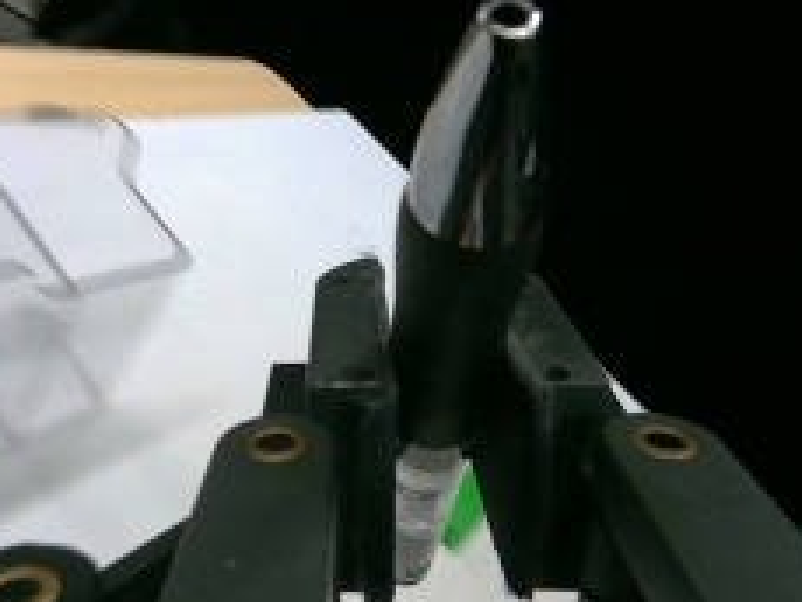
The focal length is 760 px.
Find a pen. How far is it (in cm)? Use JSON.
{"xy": [478, 173], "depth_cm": 6.8}
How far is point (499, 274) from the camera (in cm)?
7.5
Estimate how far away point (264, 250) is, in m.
0.435
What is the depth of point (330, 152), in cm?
56.7
